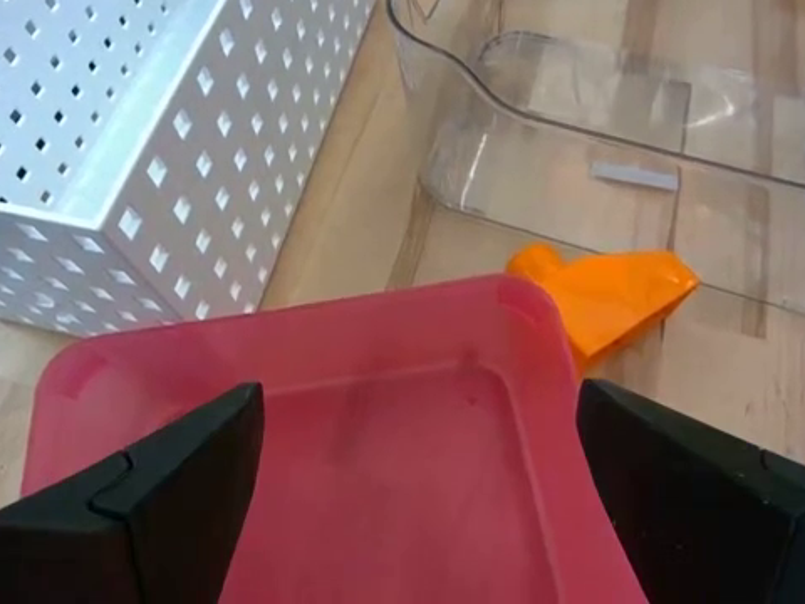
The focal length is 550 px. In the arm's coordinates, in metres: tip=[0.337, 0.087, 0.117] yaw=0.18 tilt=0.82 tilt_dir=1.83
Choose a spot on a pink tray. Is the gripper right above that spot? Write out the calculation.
Pink tray: pixel (425, 504)
Going straight down, the gripper lands at: (427, 495)
Error right in the image ≈ -0.002 m
Error up in the image ≈ -0.004 m
Image right, in the arm's axes = (cos(yaw), sin(yaw)) = (cos(0.18), sin(0.18)) = (0.984, 0.179)
Image up, in the arm's axes = (-sin(yaw), cos(yaw)) = (-0.179, 0.984)
Move = error right * image right + error up * image up = -0.002 * (0.984, 0.179) + (-0.004) * (-0.179, 0.984) = (-0.001, -0.004) m
Target = tip + move = (0.337, 0.087) + (-0.001, -0.004) = (0.336, 0.083) m
Length of the move = sqrt((-0.001)^2 + (-0.004)^2) = 0.004 m
Lined up (within 0.02 m)? 0.004 < 0.02, so yes
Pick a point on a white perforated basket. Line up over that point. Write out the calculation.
White perforated basket: pixel (77, 136)
Going straight down, the gripper lands at: (427, 495)
Error right in the image ≈ -0.195 m
Error up in the image ≈ 0.198 m
Image right, in the arm's axes = (cos(yaw), sin(yaw)) = (cos(0.18), sin(0.18)) = (0.984, 0.179)
Image up, in the arm's axes = (-sin(yaw), cos(yaw)) = (-0.179, 0.984)
Move = error right * image right + error up * image up = -0.195 * (0.984, 0.179) + 0.198 * (-0.179, 0.984) = (-0.227, 0.160) m
Target = tip + move = (0.337, 0.087) + (-0.227, 0.160) = (0.110, 0.247) m
Length of the move = sqrt((-0.227)^2 + 0.160^2) = 0.278 m
Lined up before moving (within 0.02 m)? 0.278 >= 0.02, so no
